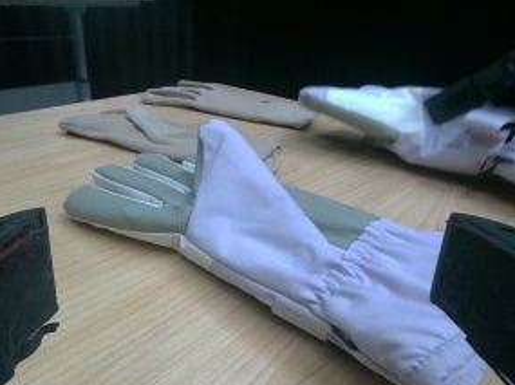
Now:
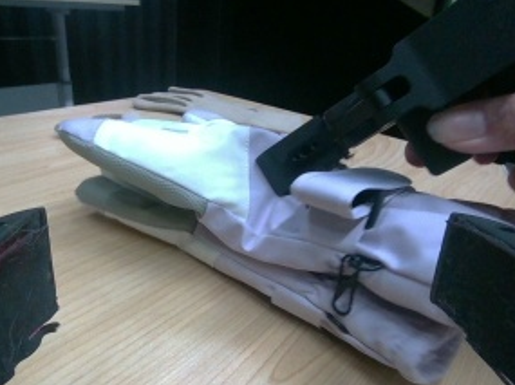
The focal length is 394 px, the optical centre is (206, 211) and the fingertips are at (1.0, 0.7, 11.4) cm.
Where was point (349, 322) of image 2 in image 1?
[357, 338]
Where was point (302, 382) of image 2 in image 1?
out of view
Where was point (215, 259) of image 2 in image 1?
[211, 263]
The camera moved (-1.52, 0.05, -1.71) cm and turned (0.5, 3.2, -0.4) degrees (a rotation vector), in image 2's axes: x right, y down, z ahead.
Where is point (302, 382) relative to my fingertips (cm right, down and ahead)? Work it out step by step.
Same point in image 1: out of view, so can't triangulate
Depth ≈ 16.9 cm
Right of the camera = (x - centre x) * depth / focal length = (302 - 206) * 16.9 / 394 = 4.1 cm
Down from the camera = (y - centre y) * depth / focal length = (382 - 211) * 16.9 / 394 = 7.3 cm
Offset = (right, down, depth) - fingertips = (4.1, 7.3, 16.9) - (1.0, 0.7, 11.4) = (3.1, 6.6, 5.5) cm
Would the fingertips close on that exact spot? no
